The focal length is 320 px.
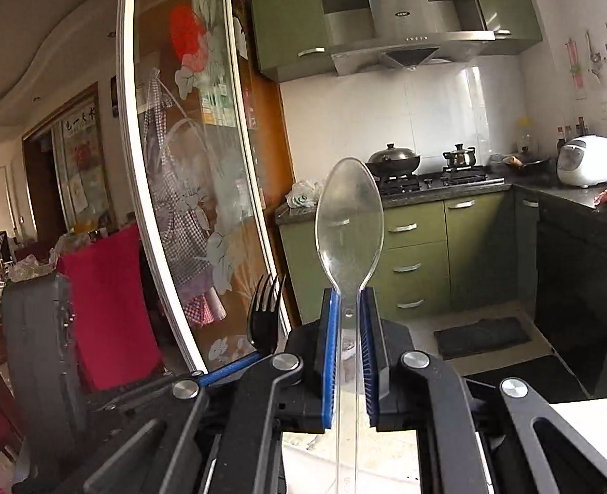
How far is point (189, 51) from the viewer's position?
95.7cm

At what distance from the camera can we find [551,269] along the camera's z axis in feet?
3.481

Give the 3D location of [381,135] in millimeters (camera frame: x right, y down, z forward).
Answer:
(494, -719, 1938)

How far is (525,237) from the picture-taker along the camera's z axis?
1294mm

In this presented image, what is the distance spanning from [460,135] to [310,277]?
4.365ft

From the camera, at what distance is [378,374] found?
3.01 inches

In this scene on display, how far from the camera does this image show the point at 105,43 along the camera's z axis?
2.107 m

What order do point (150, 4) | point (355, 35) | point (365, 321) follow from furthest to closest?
point (355, 35), point (150, 4), point (365, 321)

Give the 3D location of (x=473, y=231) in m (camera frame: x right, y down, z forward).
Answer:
(0.871, -0.069, 1.482)

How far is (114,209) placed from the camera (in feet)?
8.557

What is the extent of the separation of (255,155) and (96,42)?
231.7cm

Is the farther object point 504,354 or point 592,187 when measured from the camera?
point 504,354

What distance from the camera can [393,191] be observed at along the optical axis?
168.7 cm

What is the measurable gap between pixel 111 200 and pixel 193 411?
3134 mm

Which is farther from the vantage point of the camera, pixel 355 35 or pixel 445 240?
pixel 355 35

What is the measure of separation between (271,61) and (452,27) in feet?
4.065

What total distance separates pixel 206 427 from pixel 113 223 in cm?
314.4

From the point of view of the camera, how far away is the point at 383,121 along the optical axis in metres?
1.910

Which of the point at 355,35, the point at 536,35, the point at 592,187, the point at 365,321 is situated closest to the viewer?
the point at 365,321

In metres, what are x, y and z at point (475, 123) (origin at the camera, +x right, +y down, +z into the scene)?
(1.122, -0.810, 1.773)

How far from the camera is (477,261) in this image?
152.9 cm

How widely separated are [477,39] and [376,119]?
2.786ft

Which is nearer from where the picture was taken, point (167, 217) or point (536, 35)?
point (167, 217)
